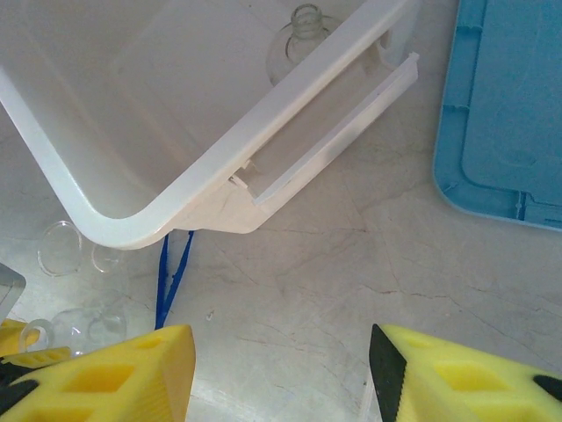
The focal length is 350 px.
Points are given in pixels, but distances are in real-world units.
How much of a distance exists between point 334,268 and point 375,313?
0.049 metres

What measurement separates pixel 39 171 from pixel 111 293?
0.181 m

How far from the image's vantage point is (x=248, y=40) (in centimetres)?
36.0

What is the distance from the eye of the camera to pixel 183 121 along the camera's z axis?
0.360 m

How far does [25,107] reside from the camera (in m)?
0.186

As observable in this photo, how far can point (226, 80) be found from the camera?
357 millimetres

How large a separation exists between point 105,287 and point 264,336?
0.573 feet

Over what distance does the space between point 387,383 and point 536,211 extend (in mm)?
251

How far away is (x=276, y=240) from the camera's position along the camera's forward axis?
31.4cm

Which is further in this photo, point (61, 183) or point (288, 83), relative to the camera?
point (61, 183)

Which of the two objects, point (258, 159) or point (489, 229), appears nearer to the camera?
point (258, 159)

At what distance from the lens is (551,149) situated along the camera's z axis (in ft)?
0.873

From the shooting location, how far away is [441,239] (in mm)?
279

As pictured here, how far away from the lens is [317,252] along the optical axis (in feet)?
0.992

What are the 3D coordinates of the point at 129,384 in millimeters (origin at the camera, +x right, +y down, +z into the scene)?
(-27, 31, 62)

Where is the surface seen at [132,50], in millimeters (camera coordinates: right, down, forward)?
(-168, -188, 398)

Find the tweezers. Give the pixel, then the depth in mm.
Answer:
(163,294), 329 mm
